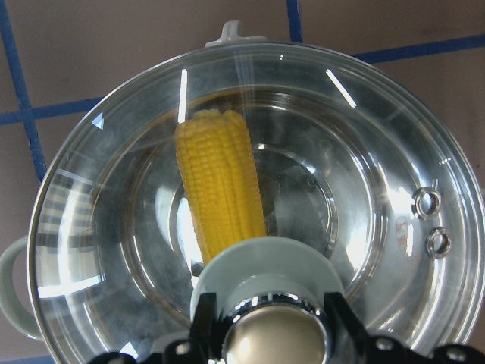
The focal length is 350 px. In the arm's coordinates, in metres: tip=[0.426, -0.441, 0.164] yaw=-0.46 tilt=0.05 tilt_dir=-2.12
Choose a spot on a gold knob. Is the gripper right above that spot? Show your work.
Gold knob: at (277, 337)
Going straight down, the gripper lands at: (270, 311)
Error right in the image ≈ 0.001 m
Error up in the image ≈ 0.005 m, ignoring height (the point only appears below the landing spot because of the viewpoint)
Image right, in the arm's axes = (cos(yaw), sin(yaw)) = (cos(-0.46), sin(-0.46)) = (0.896, -0.444)
Image up, in the arm's axes = (-sin(yaw), cos(yaw)) = (0.444, 0.896)
Move = error right × image right + error up × image up = 0.001 × (0.896, -0.444) + 0.005 × (0.444, 0.896) = (0.003, 0.004) m
Goal = tip + move = (0.426, -0.441) + (0.003, 0.004) = (0.429, -0.437) m
Length of the move = √(0.003² + 0.004²) = 0.005 m
Lined up (within 0.02 m)? 0.005 < 0.02, so yes
